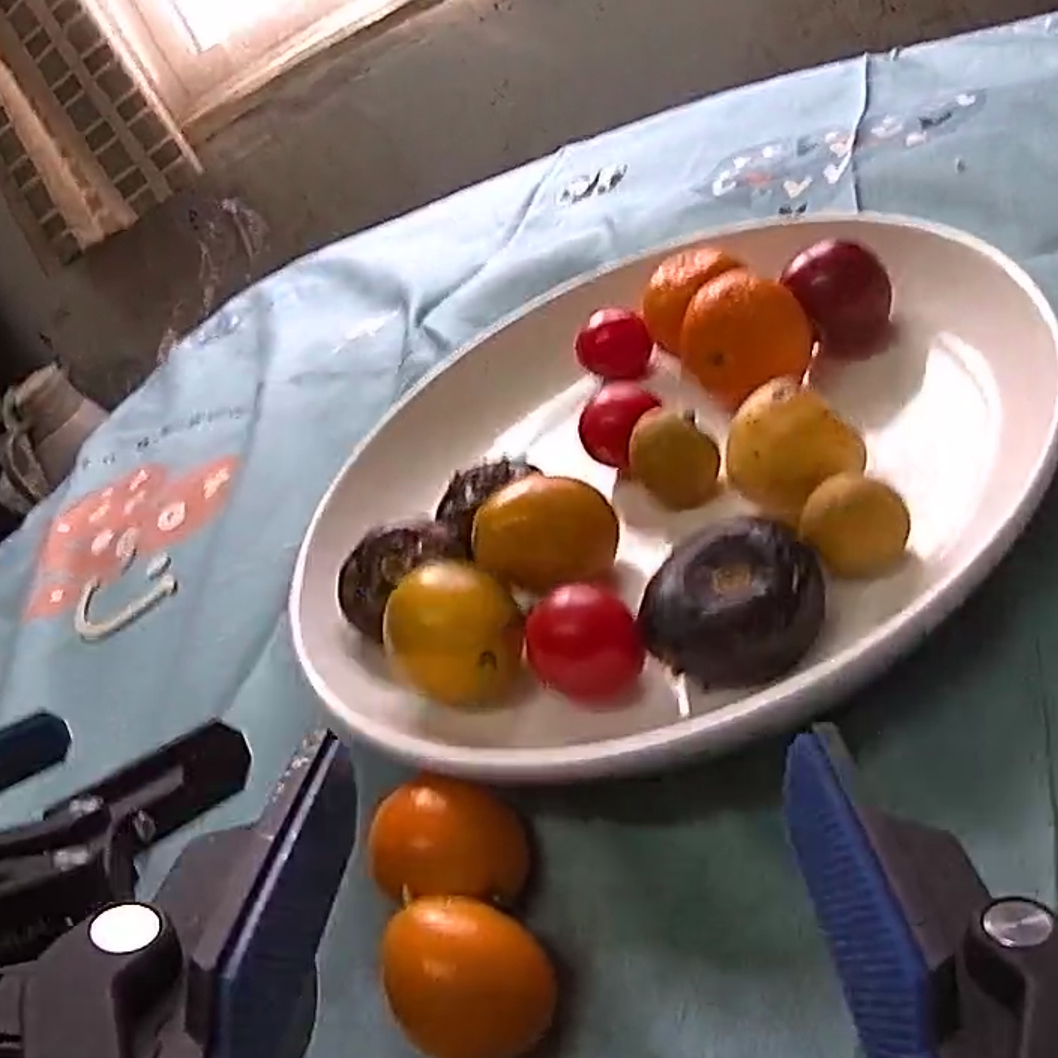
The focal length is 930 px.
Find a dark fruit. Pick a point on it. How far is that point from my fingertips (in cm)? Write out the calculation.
Where the fingertips would meet: pixel (586, 768), depth: about 12.9 cm
Dark fruit: pixel (736, 599), depth: about 21.5 cm
Ahead = object depth - fingertip depth = 21.5 - 12.9 = 8.6 cm
Right of the fingertips: about 3.6 cm
Down from the fingertips: about -1.6 cm
Straight-line distance = sqrt(ahead^2 + right^2 + down^2) = sqrt(8.6^2 + 3.6^2 + (-1.6)^2) = 9.5 cm
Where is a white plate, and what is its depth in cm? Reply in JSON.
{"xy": [961, 410], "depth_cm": 25.9}
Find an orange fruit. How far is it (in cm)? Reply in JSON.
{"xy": [468, 979], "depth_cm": 16.6}
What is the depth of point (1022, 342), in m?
0.243
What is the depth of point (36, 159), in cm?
101.1
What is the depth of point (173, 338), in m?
1.210
